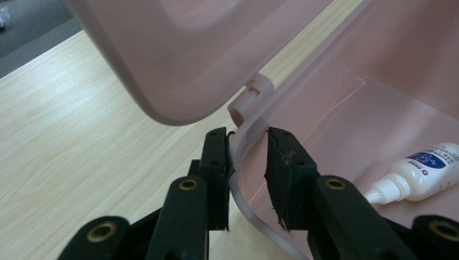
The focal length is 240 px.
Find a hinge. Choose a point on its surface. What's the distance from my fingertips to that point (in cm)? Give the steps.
Where the fingertips would meet: pixel (249, 145), depth ≈ 11.4 cm
Hinge: pixel (249, 98), depth ≈ 7.6 cm
Forward = object depth - fingertip depth = 7.6 - 11.4 = -3.8 cm
Right of the fingertips ≈ -0.3 cm
Down from the fingertips ≈ -1.8 cm
Distance = √(forward² + right² + down²) = √((-3.8)² + (-0.3)² + (-1.8)²) = 4.2 cm
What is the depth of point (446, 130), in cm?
21.5
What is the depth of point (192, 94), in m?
0.066
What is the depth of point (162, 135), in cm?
23.4
